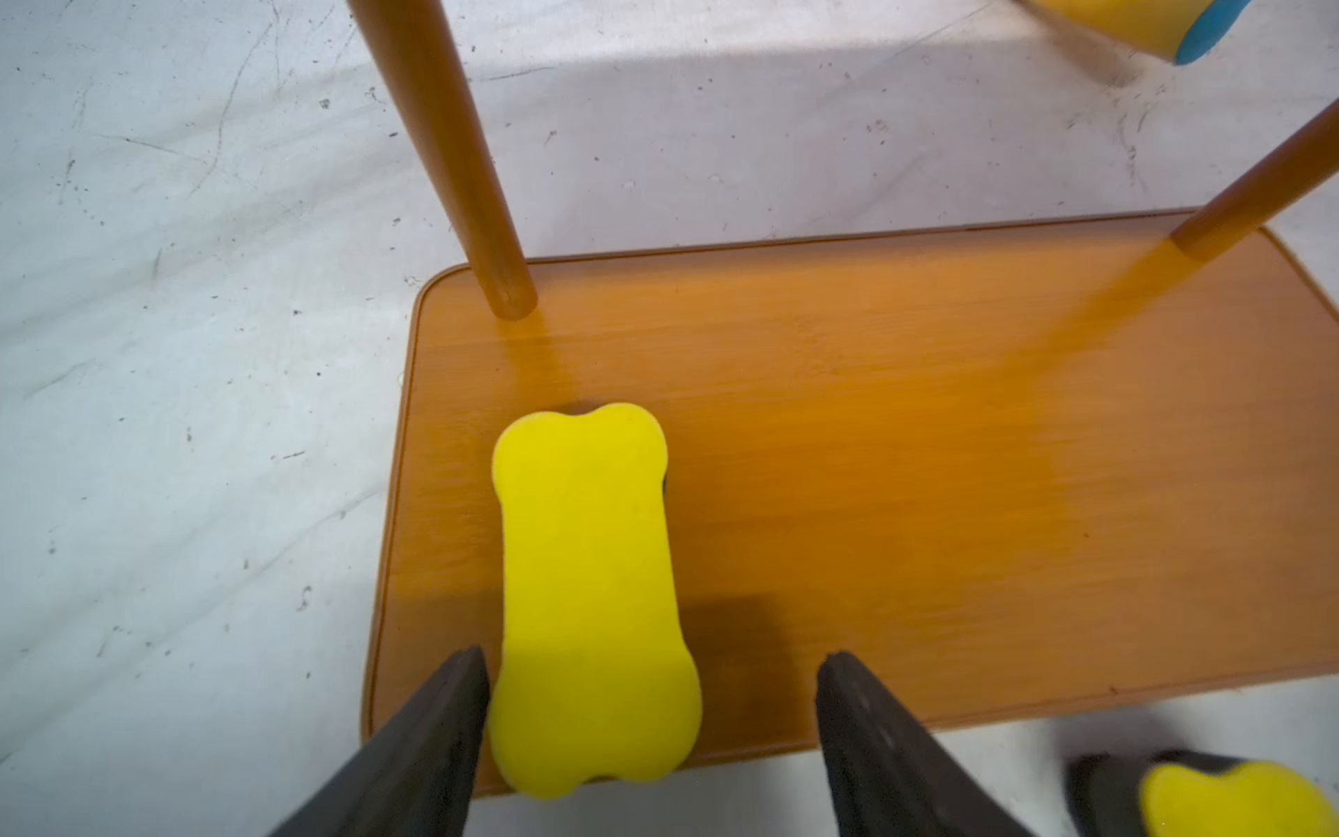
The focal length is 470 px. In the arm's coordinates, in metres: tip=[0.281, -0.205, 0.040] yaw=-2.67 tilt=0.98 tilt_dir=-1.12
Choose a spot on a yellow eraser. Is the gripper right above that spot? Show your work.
Yellow eraser: at (597, 692)
Where the gripper would land: (660, 678)
Gap right in the picture ≈ -0.012 m
Gap up in the picture ≈ -0.002 m
Picture right, in the arm's axes = (cos(yaw), sin(yaw)) = (cos(-2.67), sin(-2.67)) = (-0.891, -0.454)
Picture up, in the arm's axes = (-sin(yaw), cos(yaw)) = (0.454, -0.891)
Move = gap right × picture right + gap up × picture up = -0.012 × (-0.891, -0.454) + (-0.002) × (0.454, -0.891) = (0.010, 0.007) m
Goal = tip + move = (0.281, -0.205) + (0.010, 0.007) = (0.291, -0.198) m
Distance to move = √(0.010² + 0.007²) = 0.012 m
Lined up (within 0.02 m)? 0.012 < 0.02, so yes
